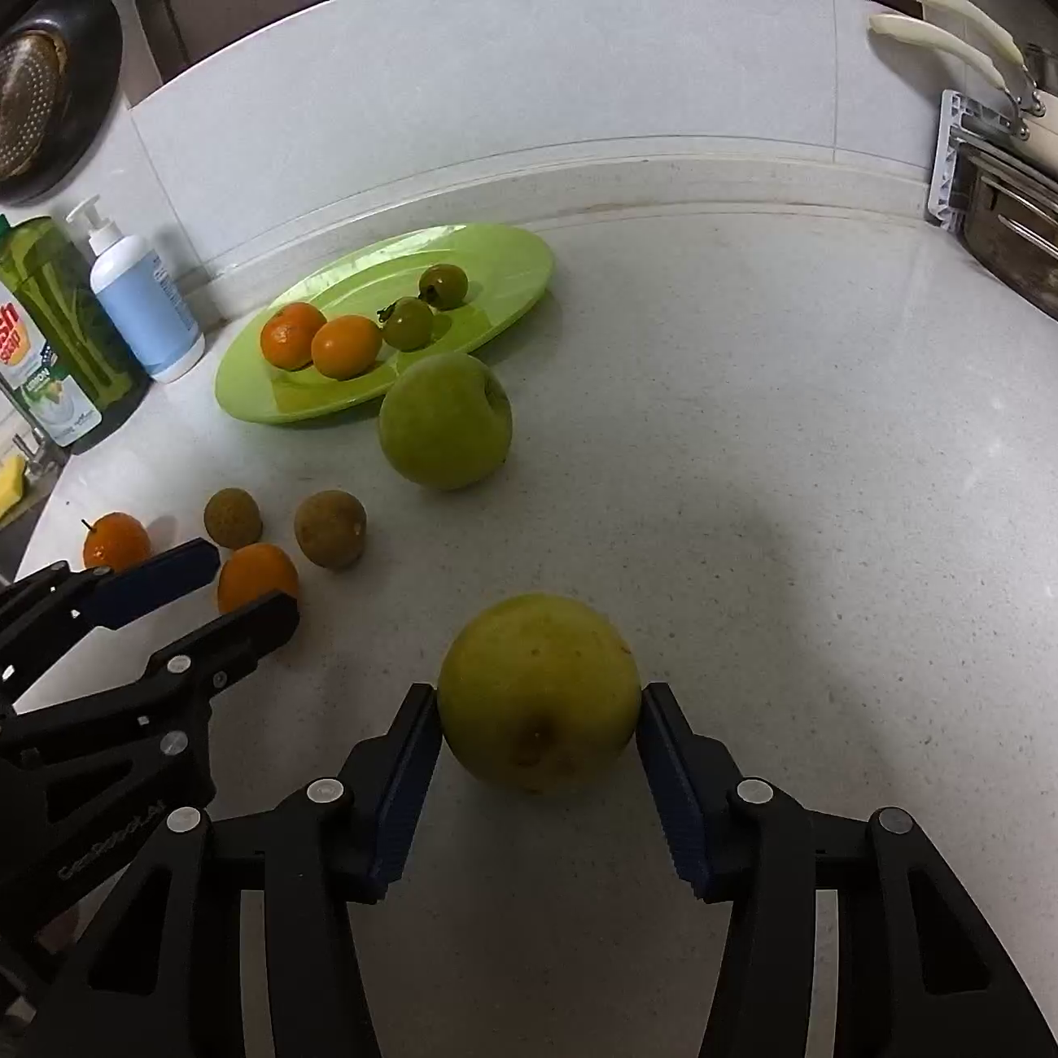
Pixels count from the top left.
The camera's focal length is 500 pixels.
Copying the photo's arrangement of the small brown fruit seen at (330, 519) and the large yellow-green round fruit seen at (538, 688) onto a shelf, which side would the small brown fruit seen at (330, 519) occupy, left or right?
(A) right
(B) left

B

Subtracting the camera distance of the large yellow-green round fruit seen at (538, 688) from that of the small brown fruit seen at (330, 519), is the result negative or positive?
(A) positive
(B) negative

A

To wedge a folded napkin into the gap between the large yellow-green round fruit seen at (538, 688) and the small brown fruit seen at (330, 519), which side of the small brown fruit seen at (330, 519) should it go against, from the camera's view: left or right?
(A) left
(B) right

B

